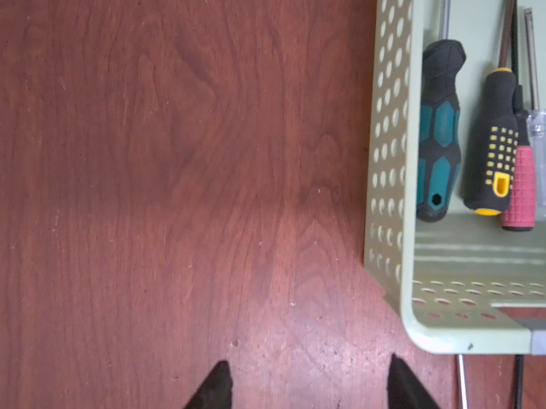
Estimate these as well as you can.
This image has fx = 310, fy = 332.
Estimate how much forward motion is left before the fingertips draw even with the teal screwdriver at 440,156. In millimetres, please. Something like 113mm.
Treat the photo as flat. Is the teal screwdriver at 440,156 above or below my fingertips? The teal screwdriver at 440,156 appears above the fingertips in the photo.
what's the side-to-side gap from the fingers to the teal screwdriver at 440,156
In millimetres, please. About 76mm right.
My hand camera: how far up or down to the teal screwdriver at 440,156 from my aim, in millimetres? It's 21mm up.
